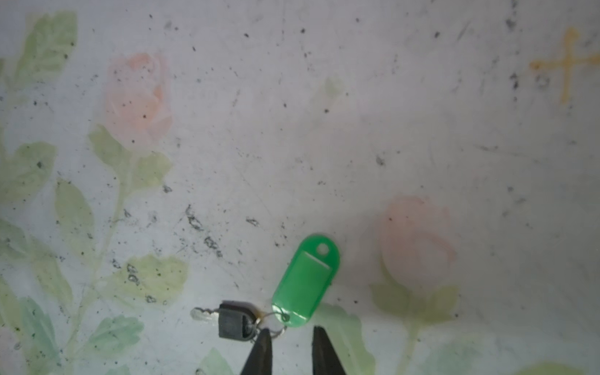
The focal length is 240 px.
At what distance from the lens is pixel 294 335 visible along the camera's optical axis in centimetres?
12.8

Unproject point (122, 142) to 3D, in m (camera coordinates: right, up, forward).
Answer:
(-0.100, 0.023, 0.135)

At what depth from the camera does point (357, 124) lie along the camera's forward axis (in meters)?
0.117

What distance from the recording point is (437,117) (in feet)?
0.370

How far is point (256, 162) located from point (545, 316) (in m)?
0.149

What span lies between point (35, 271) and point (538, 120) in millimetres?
285

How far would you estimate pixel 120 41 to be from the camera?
132 mm

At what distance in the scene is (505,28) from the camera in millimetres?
108

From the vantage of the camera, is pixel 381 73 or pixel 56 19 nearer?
pixel 381 73

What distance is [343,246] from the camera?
0.121 meters

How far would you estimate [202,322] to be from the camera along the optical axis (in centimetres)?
13.5

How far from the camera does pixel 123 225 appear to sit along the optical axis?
138 millimetres

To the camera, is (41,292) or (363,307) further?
(41,292)

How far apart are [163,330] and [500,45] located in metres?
0.215

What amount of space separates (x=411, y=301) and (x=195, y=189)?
0.122 m

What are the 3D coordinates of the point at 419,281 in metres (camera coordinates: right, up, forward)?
(0.057, -0.042, 0.118)

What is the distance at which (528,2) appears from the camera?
0.348 ft

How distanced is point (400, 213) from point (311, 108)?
0.063 metres

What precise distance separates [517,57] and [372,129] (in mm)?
63

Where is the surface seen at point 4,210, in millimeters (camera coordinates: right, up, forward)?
(-190, -13, 149)
